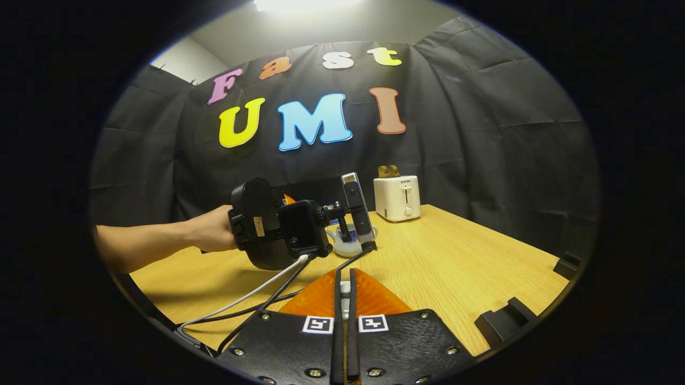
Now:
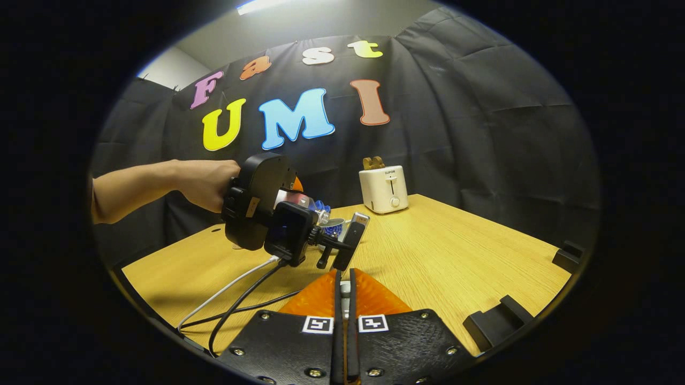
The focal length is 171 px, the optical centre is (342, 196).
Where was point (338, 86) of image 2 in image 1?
[357, 92]
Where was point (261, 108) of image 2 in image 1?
[280, 109]
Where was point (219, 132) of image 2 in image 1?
[236, 130]
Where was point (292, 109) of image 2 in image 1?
[311, 112]
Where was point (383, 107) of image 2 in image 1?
[400, 116]
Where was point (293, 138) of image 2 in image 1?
[310, 141]
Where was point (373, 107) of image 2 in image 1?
[391, 115]
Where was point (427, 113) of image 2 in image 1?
[442, 124]
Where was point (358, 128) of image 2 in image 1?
[375, 135]
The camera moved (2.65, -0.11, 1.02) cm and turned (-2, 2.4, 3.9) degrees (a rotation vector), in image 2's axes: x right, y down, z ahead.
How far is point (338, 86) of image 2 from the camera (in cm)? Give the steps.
Match in image 1: (357, 92)
Lens distortion: too large to triangulate
Depth by eye ≈ 69.2 cm
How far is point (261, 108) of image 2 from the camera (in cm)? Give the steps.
Match in image 1: (280, 109)
Lens distortion: too large to triangulate
Depth by eye ≈ 68.2 cm
